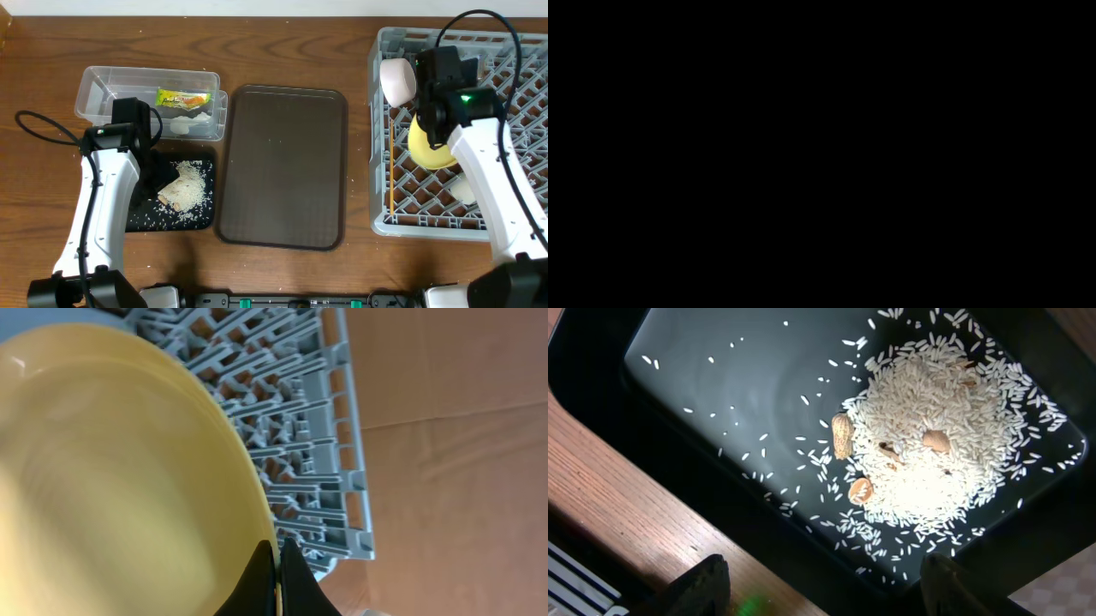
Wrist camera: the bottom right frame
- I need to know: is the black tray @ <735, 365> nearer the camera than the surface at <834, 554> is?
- Yes
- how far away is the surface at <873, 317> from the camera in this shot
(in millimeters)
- Close to 165 mm.
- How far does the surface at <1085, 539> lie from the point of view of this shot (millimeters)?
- It's about 157 mm away.
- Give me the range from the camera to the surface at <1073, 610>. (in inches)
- I'd say 8.5 in.
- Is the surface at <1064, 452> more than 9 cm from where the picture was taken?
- Yes
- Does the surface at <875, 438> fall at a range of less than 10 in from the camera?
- Yes
